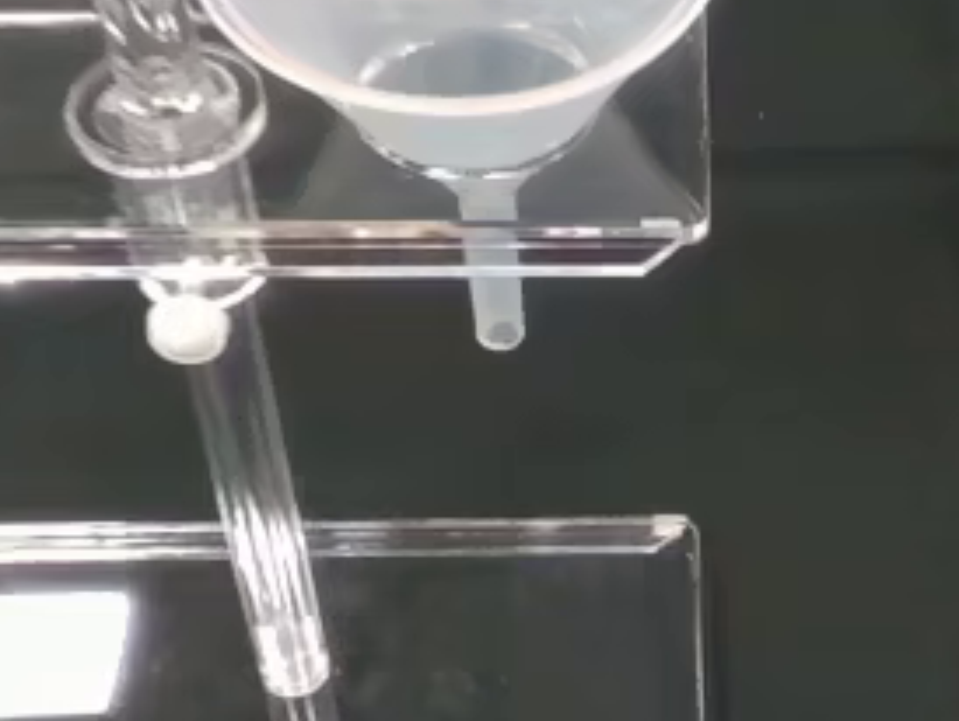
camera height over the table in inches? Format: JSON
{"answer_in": 17.0}

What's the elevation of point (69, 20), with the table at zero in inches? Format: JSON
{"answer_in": 7.3}

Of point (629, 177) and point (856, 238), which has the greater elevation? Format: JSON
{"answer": "point (629, 177)"}

